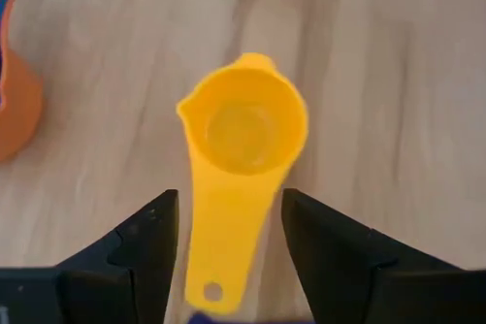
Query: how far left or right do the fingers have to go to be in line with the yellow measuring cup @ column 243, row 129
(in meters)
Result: Right: 0.019 m
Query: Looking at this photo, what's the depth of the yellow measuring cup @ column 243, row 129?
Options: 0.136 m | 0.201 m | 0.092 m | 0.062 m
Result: 0.201 m
